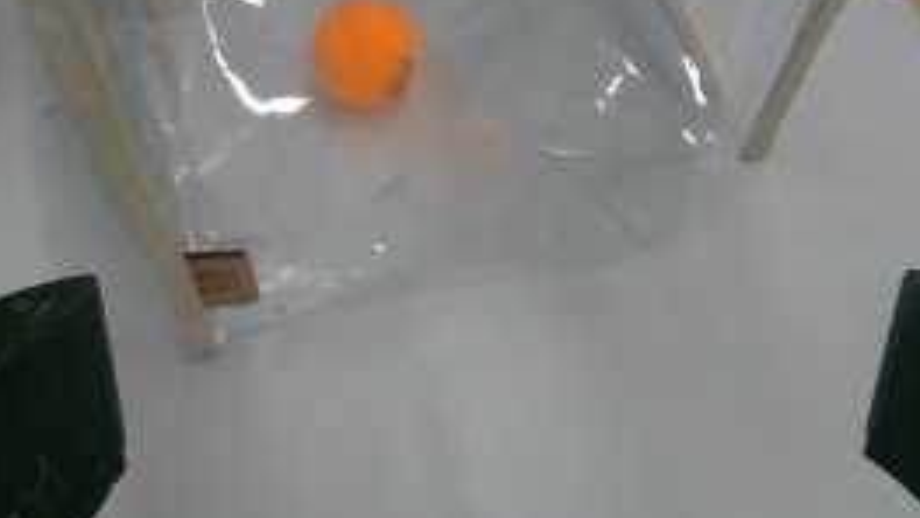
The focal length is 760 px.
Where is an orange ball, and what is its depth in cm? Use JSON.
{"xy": [365, 43], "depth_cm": 28.2}
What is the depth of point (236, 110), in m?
0.306
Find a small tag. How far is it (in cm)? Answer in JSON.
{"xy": [222, 271], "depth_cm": 22.2}
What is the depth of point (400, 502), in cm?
24.6
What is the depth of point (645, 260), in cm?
28.1
